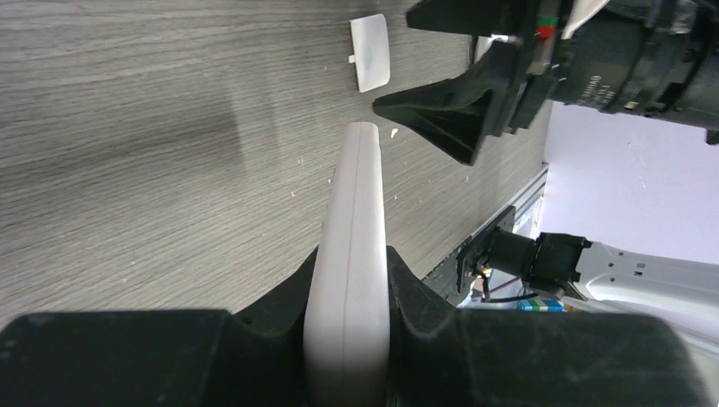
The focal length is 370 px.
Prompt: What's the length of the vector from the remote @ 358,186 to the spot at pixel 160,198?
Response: 120 mm

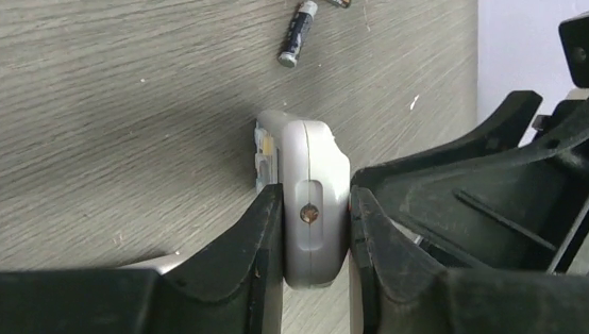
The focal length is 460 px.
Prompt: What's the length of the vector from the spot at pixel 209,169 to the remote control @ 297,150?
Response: 108 mm

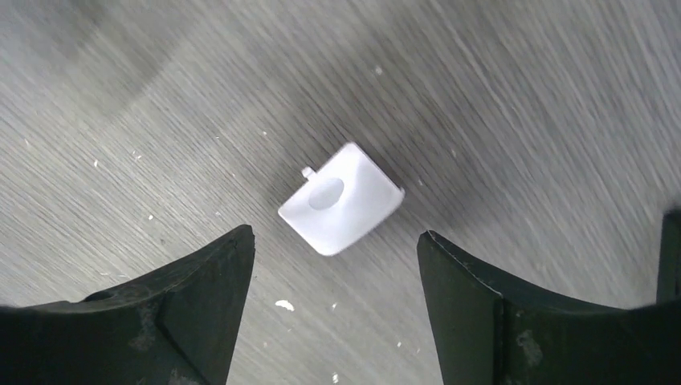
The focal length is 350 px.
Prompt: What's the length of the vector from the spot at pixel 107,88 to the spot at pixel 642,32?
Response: 201 mm

